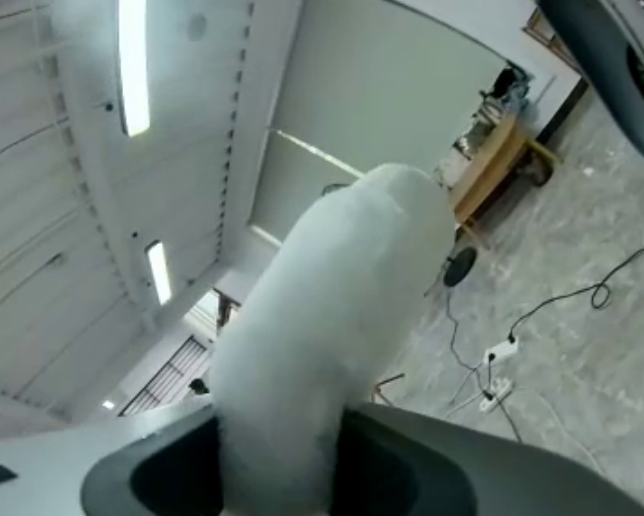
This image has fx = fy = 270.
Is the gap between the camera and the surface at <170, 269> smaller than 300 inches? Yes
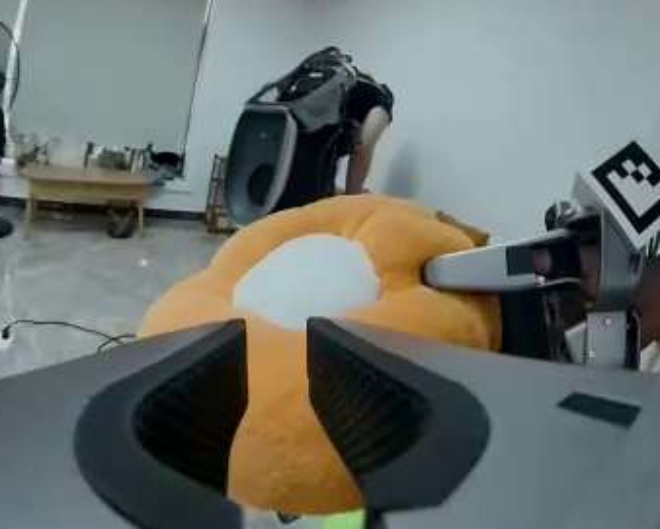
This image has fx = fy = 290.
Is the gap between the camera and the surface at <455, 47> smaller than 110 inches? Yes
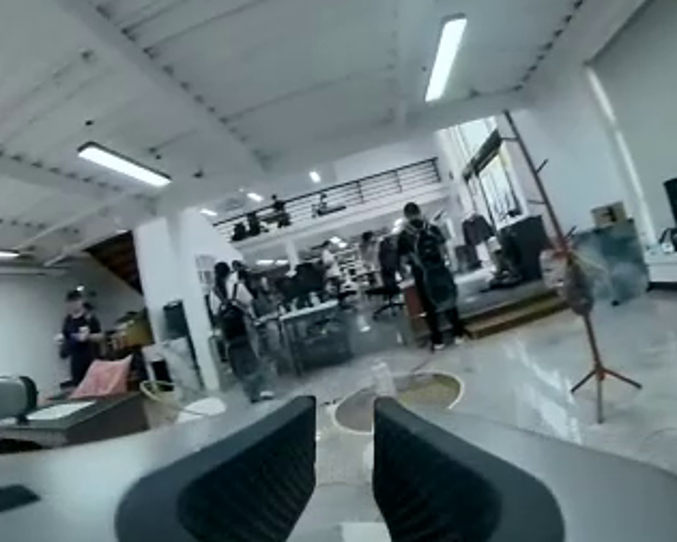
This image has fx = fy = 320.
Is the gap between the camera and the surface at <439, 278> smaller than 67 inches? No
